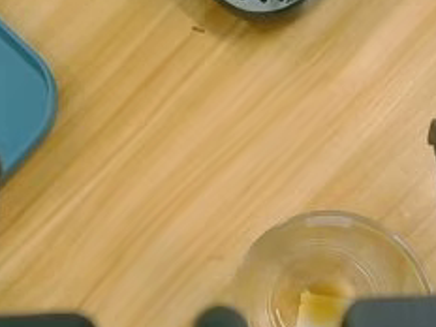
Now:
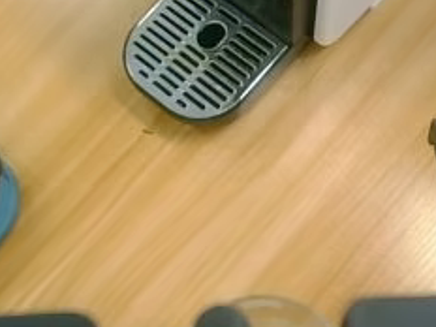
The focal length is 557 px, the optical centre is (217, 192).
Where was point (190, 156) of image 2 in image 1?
[246, 58]
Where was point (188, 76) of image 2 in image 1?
out of view
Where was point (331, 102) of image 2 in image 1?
out of view
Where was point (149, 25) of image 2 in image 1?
out of view
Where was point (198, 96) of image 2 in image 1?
out of view
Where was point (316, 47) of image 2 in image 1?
out of view
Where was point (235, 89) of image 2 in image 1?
out of view
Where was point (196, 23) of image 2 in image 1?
out of view
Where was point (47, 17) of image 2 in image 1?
out of view
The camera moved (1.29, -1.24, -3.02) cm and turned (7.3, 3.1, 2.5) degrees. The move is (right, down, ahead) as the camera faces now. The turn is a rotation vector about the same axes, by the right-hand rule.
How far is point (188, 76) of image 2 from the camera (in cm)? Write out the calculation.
Same point in image 1: out of view, so can't triangulate
Depth by eye ≈ 32.5 cm
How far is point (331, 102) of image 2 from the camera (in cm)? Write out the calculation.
Same point in image 1: out of view, so can't triangulate
Depth by eye ≈ 33.8 cm
